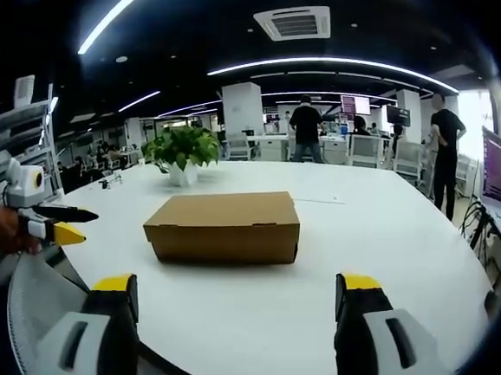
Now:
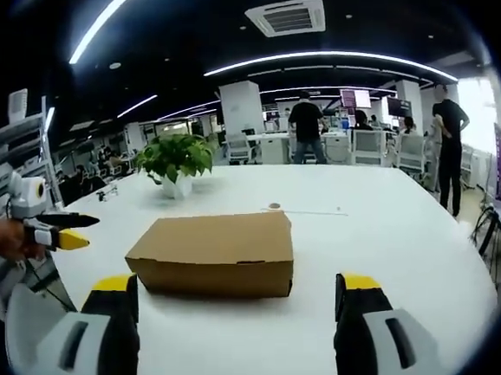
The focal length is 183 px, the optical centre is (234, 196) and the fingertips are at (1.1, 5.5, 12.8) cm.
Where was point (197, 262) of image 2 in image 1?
[215, 225]
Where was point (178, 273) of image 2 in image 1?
[194, 239]
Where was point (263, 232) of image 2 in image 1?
[271, 205]
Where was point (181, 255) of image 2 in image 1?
[197, 223]
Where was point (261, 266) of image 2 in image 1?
[272, 228]
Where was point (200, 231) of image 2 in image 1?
[215, 204]
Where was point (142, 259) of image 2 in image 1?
[162, 225]
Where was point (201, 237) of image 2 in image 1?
[217, 209]
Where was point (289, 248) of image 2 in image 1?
[296, 216]
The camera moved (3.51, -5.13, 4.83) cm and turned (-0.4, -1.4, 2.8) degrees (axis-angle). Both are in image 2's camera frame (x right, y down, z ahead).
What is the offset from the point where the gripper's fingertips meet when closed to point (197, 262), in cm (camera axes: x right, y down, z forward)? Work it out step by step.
Match in image 1: (215, 225)
Lens distortion: too large to triangulate
Depth ≈ 26.3 cm
Right of the camera ≈ -5.7 cm
Down from the camera ≈ 10.1 cm
From the fingertips = (right, down, depth) − fingertips = (-5.7, 10.1, 26.3) − (1.1, 5.5, 12.8) = (-6.8, 4.6, 13.5) cm
Between the fingers? no
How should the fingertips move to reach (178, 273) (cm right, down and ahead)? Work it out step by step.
Match in image 1: (194, 239)
Lens distortion: too large to triangulate
Depth ≈ 27.9 cm
Right of the camera ≈ -9.5 cm
Down from the camera ≈ 12.9 cm
From the fingertips = (right, down, depth) − fingertips = (-9.5, 12.9, 27.9) − (1.1, 5.5, 12.8) = (-10.6, 7.4, 15.1) cm
Between the fingers? no
